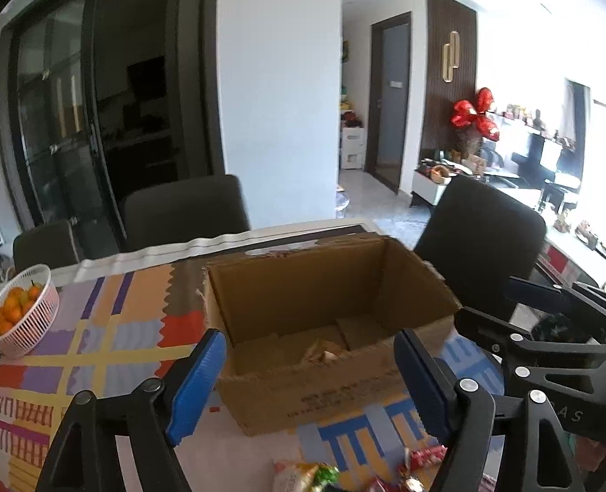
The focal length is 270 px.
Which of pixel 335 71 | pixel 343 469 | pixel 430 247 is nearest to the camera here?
pixel 343 469

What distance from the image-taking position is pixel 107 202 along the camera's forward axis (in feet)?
4.072

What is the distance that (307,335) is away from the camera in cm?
36.9

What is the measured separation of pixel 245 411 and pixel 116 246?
5.669 feet

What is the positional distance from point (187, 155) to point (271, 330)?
1.372 metres

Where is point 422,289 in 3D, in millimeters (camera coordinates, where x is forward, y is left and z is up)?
(276, -135, -48)

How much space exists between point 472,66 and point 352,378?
295.6 centimetres

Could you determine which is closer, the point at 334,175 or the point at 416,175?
the point at 334,175

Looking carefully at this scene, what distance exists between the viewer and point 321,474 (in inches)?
7.52

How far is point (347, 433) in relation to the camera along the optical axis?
0.247m

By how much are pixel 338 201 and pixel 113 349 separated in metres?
1.845

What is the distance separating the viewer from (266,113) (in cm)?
116.3

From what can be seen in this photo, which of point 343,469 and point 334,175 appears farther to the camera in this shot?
point 334,175

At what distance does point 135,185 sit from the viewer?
2824 millimetres

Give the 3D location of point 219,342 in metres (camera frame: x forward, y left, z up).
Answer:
(0.106, 0.037, -0.042)

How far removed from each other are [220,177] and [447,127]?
2370mm

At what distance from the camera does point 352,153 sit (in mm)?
3446

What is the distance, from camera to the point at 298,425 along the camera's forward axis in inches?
9.86

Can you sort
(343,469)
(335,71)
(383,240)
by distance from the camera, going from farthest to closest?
(335,71) → (383,240) → (343,469)

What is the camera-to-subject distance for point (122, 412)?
56 millimetres

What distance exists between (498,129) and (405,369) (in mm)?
2775

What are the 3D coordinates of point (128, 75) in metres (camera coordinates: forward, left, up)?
(2.078, 2.001, 2.002)

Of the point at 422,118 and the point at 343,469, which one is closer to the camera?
the point at 343,469
